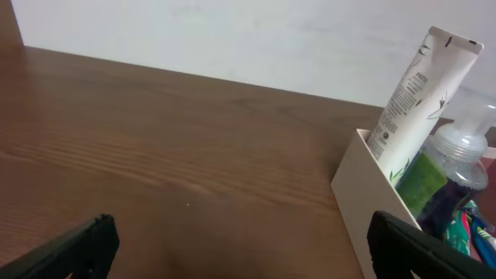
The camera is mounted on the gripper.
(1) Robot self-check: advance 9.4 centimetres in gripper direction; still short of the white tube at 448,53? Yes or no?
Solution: Yes.
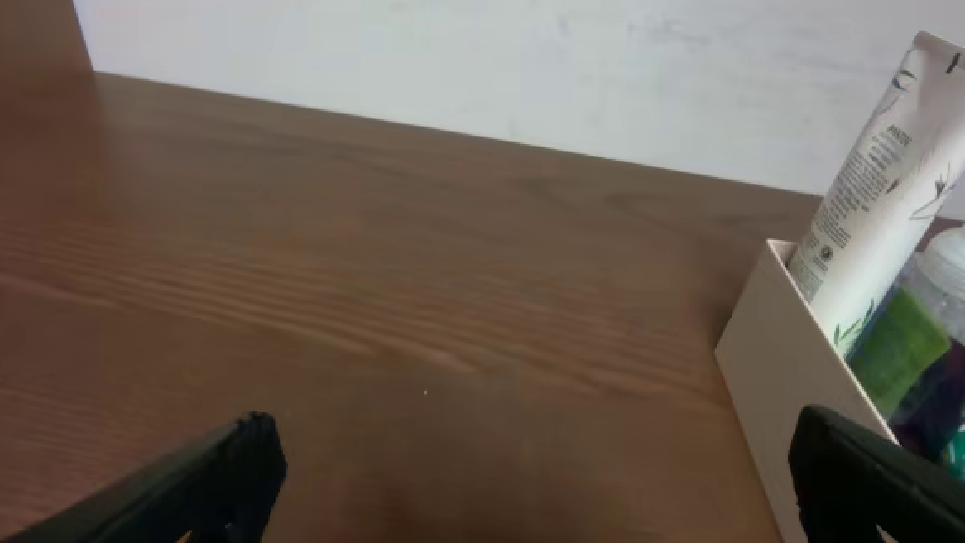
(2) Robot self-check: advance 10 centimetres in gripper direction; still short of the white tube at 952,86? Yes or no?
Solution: Yes.
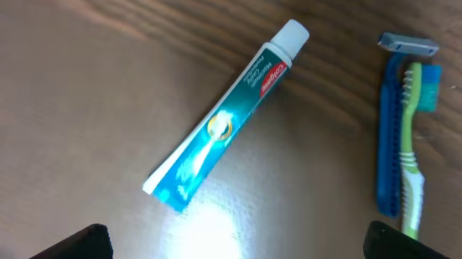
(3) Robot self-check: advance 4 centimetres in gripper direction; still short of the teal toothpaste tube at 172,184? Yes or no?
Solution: Yes.
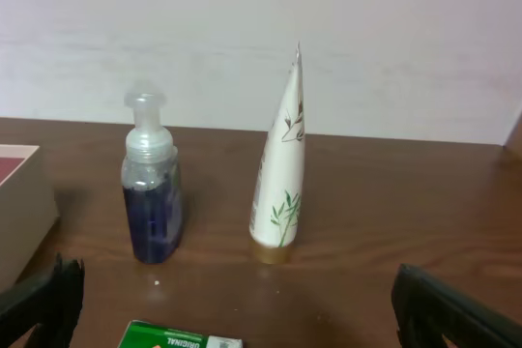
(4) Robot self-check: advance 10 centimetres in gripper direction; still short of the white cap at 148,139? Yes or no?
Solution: Yes.
